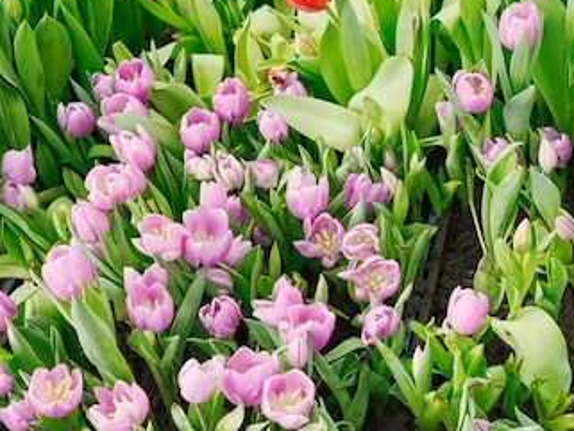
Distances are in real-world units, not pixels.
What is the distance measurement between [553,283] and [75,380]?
0.52 meters

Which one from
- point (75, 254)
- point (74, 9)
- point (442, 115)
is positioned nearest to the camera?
point (75, 254)

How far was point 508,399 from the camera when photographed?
1.07m

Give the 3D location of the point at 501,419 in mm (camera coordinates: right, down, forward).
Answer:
(226, 215, 1048)

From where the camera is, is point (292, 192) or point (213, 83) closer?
point (292, 192)

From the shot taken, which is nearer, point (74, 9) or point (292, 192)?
point (292, 192)

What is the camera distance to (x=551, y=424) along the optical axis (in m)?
1.05

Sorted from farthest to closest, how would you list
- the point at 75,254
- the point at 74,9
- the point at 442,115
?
the point at 74,9, the point at 442,115, the point at 75,254

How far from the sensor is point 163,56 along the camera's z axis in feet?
5.23

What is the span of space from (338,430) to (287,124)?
45 centimetres

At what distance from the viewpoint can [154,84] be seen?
141cm

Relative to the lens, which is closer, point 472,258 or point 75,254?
point 75,254

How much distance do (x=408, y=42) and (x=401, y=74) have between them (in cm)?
7

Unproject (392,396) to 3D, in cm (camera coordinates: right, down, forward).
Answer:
(13, 21, 119)

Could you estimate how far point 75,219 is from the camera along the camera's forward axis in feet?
3.75

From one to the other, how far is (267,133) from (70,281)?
35 cm

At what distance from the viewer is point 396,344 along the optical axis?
3.54 feet

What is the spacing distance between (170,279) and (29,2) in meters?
0.65

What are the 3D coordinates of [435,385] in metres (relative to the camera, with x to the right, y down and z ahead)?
(0.18, 0.20, 1.18)

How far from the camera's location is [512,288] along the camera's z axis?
109cm

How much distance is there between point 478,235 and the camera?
134 centimetres

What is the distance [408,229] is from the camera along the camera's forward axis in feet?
4.11

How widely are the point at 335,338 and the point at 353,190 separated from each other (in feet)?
0.63
